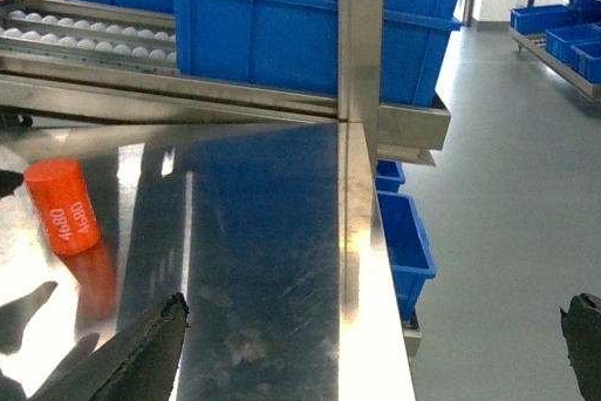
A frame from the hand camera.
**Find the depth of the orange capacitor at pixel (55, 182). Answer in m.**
about 0.413 meters

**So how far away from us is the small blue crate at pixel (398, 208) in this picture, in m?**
about 1.318 meters

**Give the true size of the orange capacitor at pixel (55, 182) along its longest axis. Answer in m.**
about 0.091 meters

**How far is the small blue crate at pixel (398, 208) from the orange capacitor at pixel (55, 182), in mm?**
about 1005 millimeters

